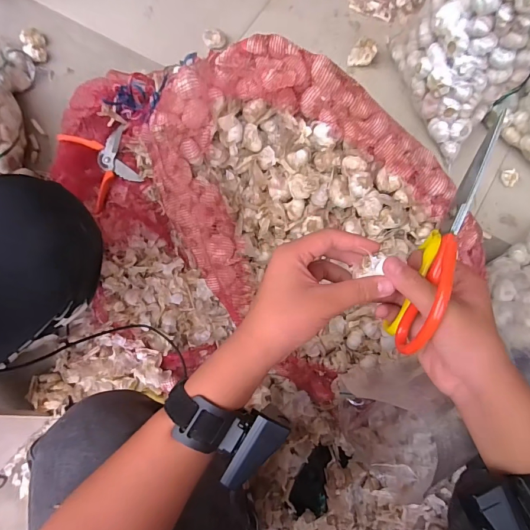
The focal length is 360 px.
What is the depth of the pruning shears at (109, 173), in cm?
82.2
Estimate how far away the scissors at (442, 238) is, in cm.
29.5
